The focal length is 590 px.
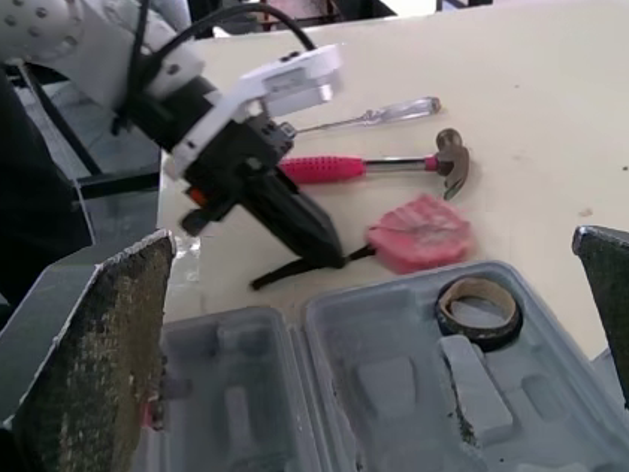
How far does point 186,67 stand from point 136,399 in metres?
0.270

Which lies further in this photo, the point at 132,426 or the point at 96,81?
the point at 96,81

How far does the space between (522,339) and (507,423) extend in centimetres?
5.3

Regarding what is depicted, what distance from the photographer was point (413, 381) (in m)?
0.276

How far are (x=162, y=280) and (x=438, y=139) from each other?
1.250ft

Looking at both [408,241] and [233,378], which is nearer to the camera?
[233,378]

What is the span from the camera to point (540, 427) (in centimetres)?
24.6

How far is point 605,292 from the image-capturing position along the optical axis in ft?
0.309

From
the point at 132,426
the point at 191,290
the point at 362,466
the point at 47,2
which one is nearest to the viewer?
the point at 132,426

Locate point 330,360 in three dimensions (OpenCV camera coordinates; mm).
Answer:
(8, 60, 285)

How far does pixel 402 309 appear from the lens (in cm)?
31.2

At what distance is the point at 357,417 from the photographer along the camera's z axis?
261mm

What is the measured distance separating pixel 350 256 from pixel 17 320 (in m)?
0.302

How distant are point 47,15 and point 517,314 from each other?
28.5 cm

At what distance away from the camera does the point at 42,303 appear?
0.224ft

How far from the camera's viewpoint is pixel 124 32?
0.305m

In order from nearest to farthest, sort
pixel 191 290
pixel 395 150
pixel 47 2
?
pixel 47 2 → pixel 191 290 → pixel 395 150

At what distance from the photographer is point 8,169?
809mm

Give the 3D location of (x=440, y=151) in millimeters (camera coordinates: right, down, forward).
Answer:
(92, -63, 429)

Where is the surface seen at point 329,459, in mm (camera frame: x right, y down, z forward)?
(6, 88, 234)

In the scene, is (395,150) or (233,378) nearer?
(233,378)

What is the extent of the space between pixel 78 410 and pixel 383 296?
0.252 meters

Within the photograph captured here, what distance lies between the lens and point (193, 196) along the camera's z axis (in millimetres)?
340
